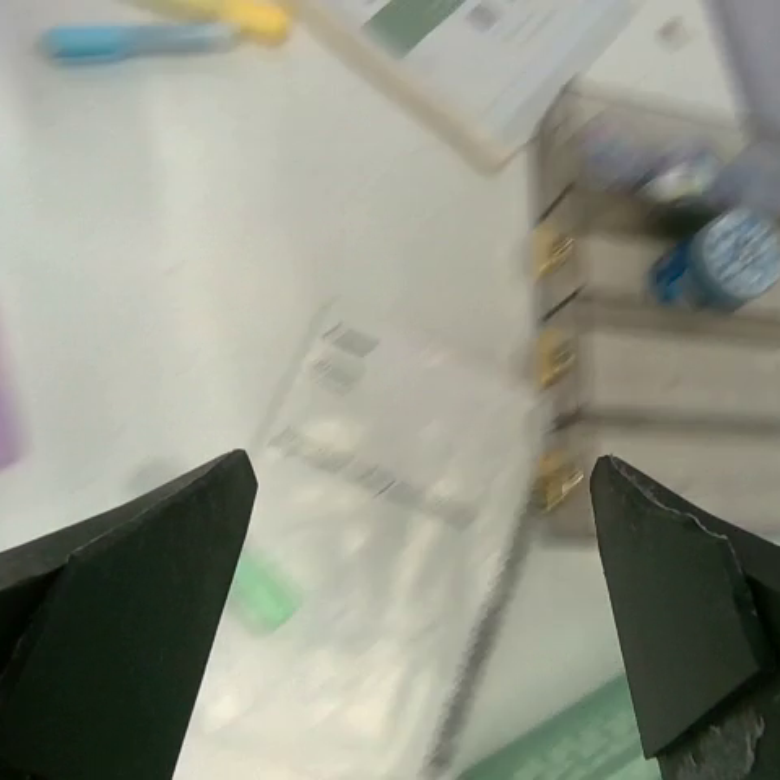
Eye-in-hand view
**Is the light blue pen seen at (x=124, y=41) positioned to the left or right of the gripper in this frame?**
My answer: left.

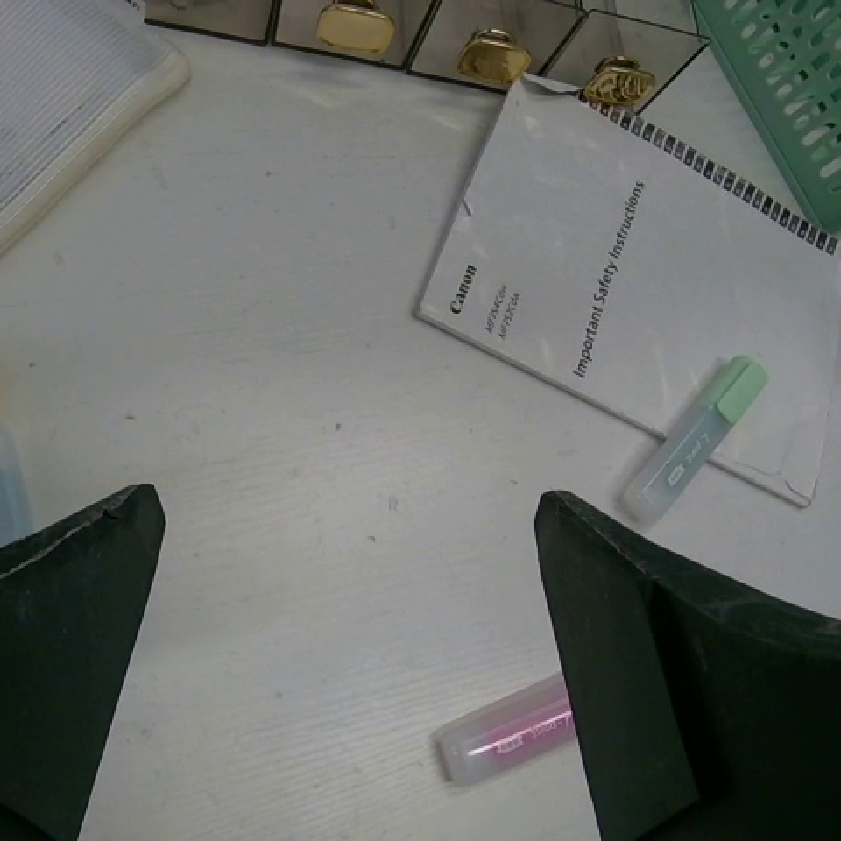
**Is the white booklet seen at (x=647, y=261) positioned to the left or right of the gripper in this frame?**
My answer: right.

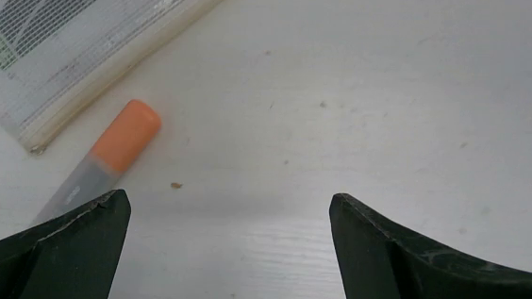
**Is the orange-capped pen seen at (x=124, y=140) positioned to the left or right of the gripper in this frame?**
My answer: left.

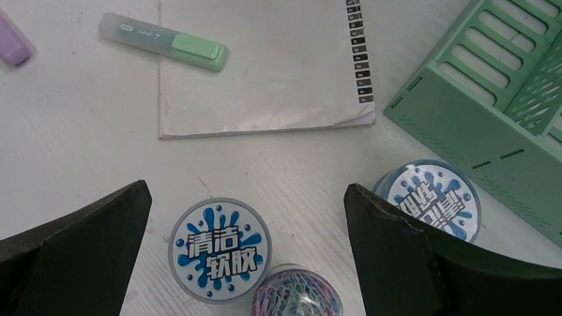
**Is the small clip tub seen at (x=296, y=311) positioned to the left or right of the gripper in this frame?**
My answer: right.

